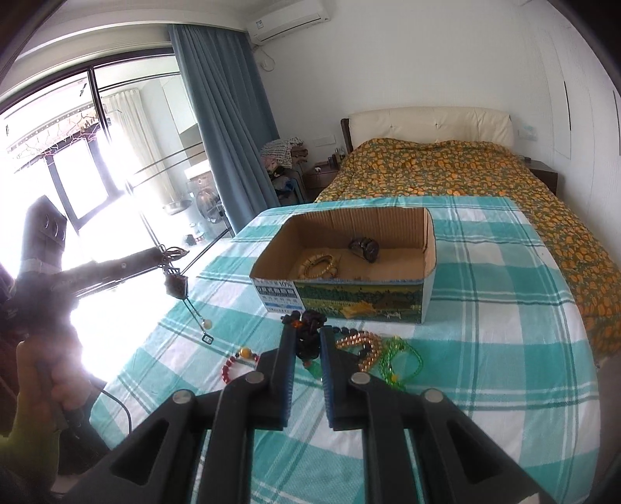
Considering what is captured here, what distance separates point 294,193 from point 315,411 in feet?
7.684

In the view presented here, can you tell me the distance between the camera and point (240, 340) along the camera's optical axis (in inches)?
15.43

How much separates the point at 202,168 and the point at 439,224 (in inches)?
103.80

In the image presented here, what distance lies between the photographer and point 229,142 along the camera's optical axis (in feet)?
5.401

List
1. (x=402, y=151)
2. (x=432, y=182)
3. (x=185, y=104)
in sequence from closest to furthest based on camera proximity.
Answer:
(x=432, y=182), (x=402, y=151), (x=185, y=104)

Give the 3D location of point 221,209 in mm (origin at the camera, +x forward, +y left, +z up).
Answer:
(1992, 749, 521)

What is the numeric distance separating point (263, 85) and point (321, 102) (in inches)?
29.27

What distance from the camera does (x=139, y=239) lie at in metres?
2.577

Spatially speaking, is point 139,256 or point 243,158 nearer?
point 139,256

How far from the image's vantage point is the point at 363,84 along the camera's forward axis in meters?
1.766

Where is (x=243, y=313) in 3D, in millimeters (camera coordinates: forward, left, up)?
(449, 121, -87)

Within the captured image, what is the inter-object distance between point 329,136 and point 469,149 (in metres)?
1.437

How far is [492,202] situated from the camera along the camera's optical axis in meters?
0.512

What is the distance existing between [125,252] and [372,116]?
3277mm

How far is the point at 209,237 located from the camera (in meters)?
2.798

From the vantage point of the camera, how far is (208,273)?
615 millimetres

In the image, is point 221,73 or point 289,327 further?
point 221,73

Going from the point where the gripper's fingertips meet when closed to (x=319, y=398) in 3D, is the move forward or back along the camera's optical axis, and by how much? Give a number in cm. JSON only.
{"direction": "forward", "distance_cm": 14.3}

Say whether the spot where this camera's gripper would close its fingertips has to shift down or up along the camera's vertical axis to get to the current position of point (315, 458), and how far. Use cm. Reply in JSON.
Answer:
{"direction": "down", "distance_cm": 17.9}

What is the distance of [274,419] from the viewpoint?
6.5 centimetres

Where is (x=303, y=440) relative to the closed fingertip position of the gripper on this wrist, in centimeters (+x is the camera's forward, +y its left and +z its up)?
(10.0, 0.4, -16.8)

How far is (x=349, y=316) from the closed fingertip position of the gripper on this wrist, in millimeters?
241

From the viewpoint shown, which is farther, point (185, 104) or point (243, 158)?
point (185, 104)

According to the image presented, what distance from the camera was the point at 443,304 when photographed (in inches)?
12.83

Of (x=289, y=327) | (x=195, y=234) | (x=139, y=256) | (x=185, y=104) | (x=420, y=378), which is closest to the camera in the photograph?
(x=289, y=327)

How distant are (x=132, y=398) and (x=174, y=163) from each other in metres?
3.151

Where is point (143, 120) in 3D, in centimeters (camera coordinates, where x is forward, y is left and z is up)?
(217.3, 216.9, 197.7)
